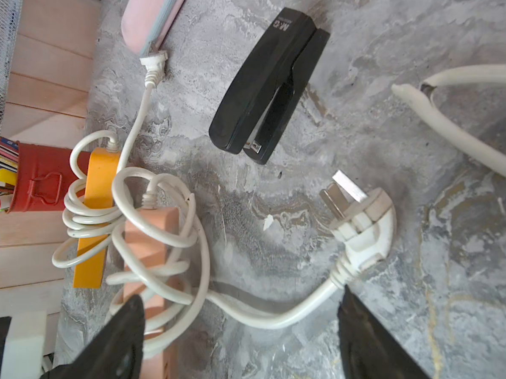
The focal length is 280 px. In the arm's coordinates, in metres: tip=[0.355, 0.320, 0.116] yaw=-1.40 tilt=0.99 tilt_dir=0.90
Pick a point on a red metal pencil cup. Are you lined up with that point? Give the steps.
Red metal pencil cup: pixel (46, 176)
Spot straight below the gripper: (366, 272)
Offset right in the image ≈ -0.393 m
Offset up in the image ≈ 0.075 m
Image right, in the arm's axes = (cos(yaw), sin(yaw)) = (cos(-1.40), sin(-1.40)) = (0.170, -0.985)
Image up, in the arm's axes = (-sin(yaw), cos(yaw)) = (0.985, 0.170)
Move = offset right · image right + offset up · image up = -0.393 · (0.170, -0.985) + 0.075 · (0.985, 0.170) = (0.007, 0.400) m
New position = tip + move = (0.355, 0.320) + (0.007, 0.400) = (0.362, 0.720) m
Length of the move = √(0.007² + 0.400²) = 0.400 m
Lined up (within 0.02 m)? 0.400 ≥ 0.02, so no
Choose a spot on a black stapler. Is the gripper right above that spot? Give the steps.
Black stapler: pixel (269, 82)
Spot straight below the gripper: (366, 272)
Offset right in the image ≈ -0.039 m
Offset up in the image ≈ 0.108 m
Image right, in the arm's axes = (cos(yaw), sin(yaw)) = (cos(-1.40), sin(-1.40)) = (0.170, -0.985)
Image up, in the arm's axes = (-sin(yaw), cos(yaw)) = (0.985, 0.170)
Move = offset right · image right + offset up · image up = -0.039 · (0.170, -0.985) + 0.108 · (0.985, 0.170) = (0.100, 0.057) m
New position = tip + move = (0.355, 0.320) + (0.100, 0.057) = (0.455, 0.377) m
Length of the move = √(0.100² + 0.057²) = 0.115 m
Lined up (within 0.02 m)? 0.115 ≥ 0.02, so no
